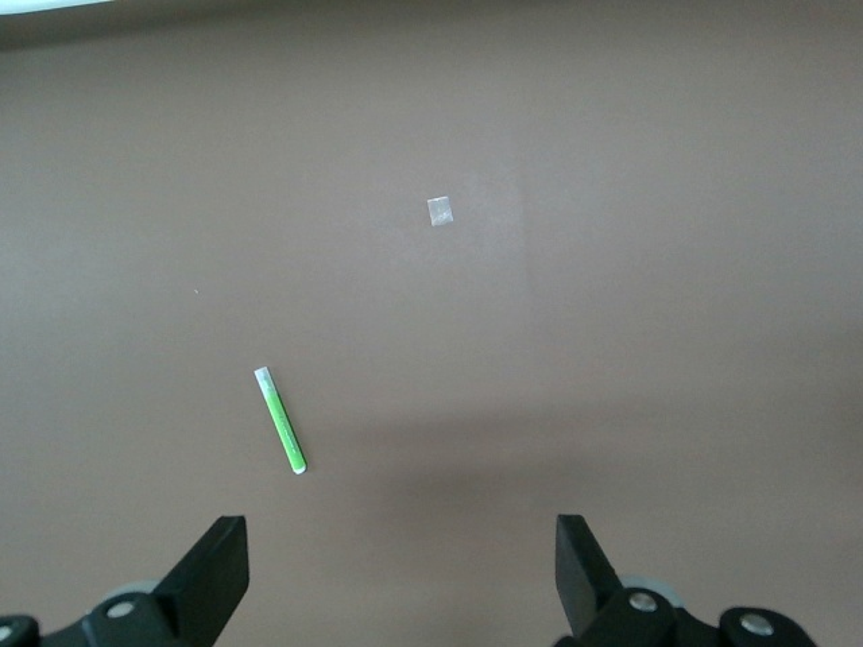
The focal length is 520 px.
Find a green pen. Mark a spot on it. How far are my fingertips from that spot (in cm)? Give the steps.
Where the fingertips would meet: at (402, 526), depth: about 16.4 cm
Green pen: at (264, 380), depth: about 61.3 cm
Ahead = object depth - fingertip depth = 61.3 - 16.4 = 44.9 cm
Right of the fingertips: about -19.0 cm
Down from the fingertips: about -0.2 cm
Distance = sqrt(ahead^2 + right^2 + down^2) = sqrt(44.9^2 + (-19.0)^2 + (-0.2)^2) = 48.8 cm
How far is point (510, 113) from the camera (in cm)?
57.3
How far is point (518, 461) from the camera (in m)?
0.60
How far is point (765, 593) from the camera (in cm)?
58.9
